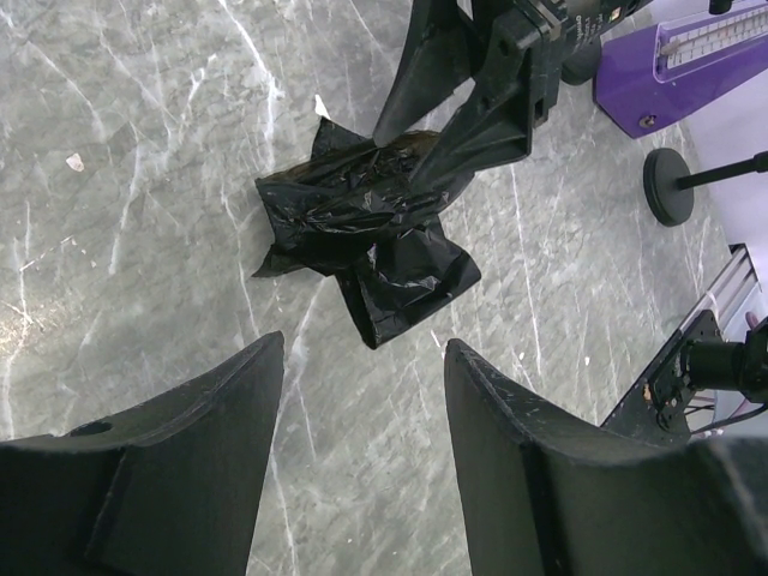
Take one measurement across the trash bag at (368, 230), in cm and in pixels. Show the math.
Physical size ≈ 15.4 cm
Opposite edges: (305, 163), (441, 306)
Size in pixels = √((441 − 305)² + (306 − 163)²) = 197 px
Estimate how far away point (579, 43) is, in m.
0.251
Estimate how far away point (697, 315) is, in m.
0.669
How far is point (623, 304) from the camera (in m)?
0.572
